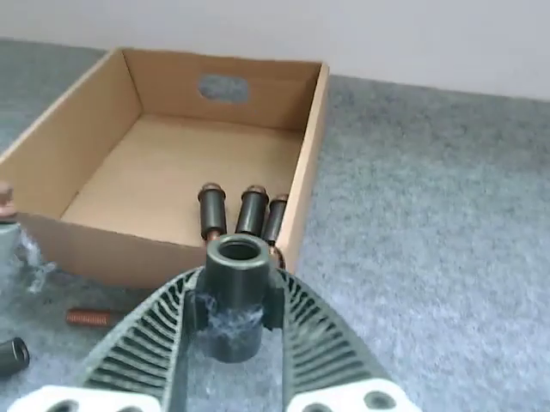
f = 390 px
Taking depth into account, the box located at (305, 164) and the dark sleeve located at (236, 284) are 13.6 cm apart.
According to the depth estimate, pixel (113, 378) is 8.1 cm from the camera.
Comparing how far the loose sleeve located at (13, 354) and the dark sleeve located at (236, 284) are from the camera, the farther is the loose sleeve.
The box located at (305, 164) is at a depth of 23.1 cm.
